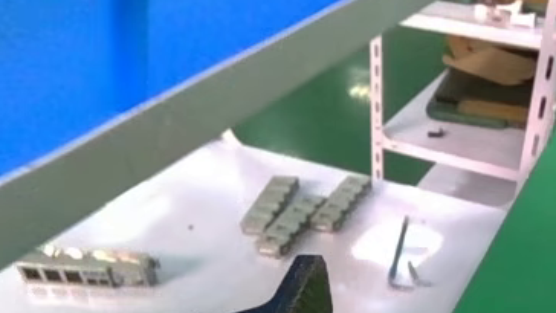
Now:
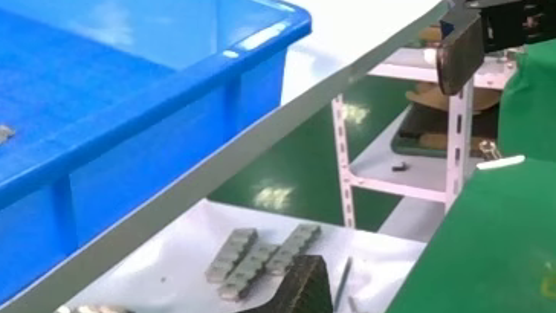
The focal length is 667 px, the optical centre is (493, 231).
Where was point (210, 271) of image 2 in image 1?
[245, 221]
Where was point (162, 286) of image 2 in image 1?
[190, 234]
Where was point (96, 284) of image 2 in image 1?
[112, 221]
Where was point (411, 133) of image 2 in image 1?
[449, 98]
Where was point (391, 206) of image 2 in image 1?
[420, 176]
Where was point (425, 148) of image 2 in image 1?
[463, 115]
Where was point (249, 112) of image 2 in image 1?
out of view
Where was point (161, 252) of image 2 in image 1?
[189, 196]
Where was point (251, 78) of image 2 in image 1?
out of view
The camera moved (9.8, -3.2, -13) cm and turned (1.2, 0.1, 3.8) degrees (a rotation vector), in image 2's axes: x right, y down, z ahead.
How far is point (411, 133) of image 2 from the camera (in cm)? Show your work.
In image 1: (449, 98)
Lens distortion: small
Corrected for the turn = (449, 98) rotated by (-1.2, -0.1, -3.8) degrees = (440, 116)
Shift in x = 440 - 411 = 29 px
Pixels from centre = 440 - 493 = -53 px
Depth = (focal length * move right - pixels from centre * move ahead) / shift = (667 * 9.8 - (-53) * (-13)) / 29 = (6536.6 - 689) / 29 = 5847.6 / 29 = 201.6 cm
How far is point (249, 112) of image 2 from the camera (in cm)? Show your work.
In image 1: out of view, so can't triangulate
Depth ~ 41.5 cm
